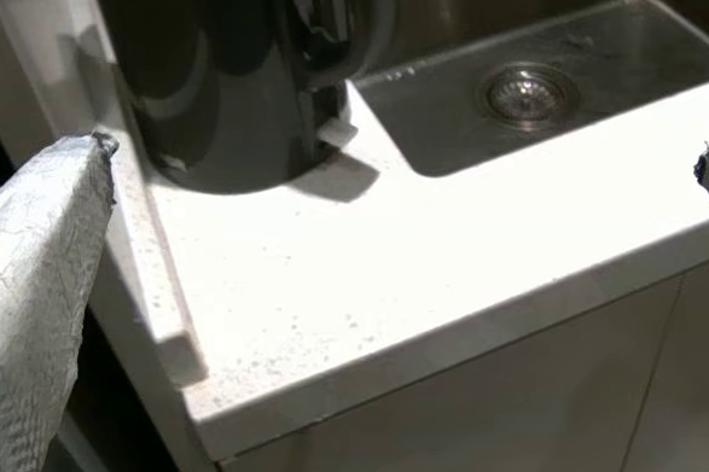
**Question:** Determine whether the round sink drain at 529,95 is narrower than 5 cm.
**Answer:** no

